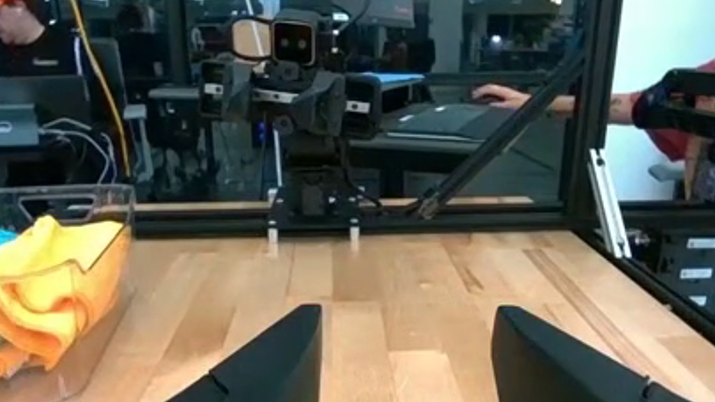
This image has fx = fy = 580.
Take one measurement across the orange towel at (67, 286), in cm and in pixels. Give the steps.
Real span ≈ 9.4 cm
Edge pixels: (3, 245), (107, 311)
Apparent span = √((107 - 3)² + (311 - 245)²) = 123 px
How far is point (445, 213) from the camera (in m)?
0.803
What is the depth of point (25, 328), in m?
0.403
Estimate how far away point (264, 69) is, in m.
0.590
